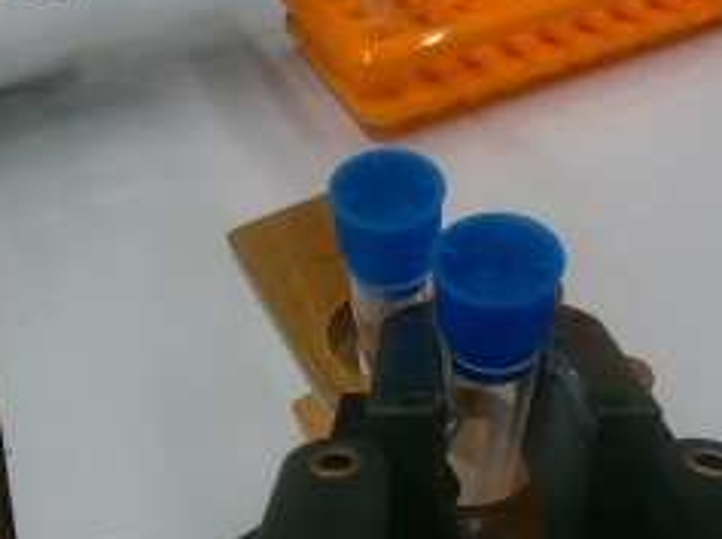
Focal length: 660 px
Prompt: Is a small rightward camera yaw a good way to centre the blue cap at (x=498, y=254)?
Response: yes

Prompt: Would nudging the camera rightward bring the orange rack at (x=488, y=25) closer to the middle of the view?
Response: yes

Prompt: If the blue cap at (x=498, y=254) were shoved to the right across the picture, would it head toward the edge or the middle?
Response: the edge

